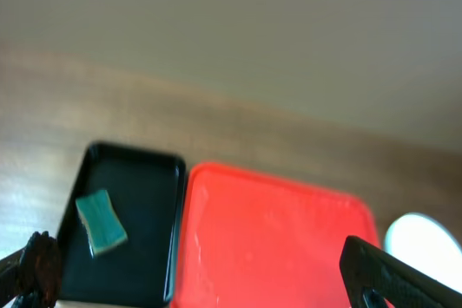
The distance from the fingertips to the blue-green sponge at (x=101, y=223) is 39.7 centimeters.
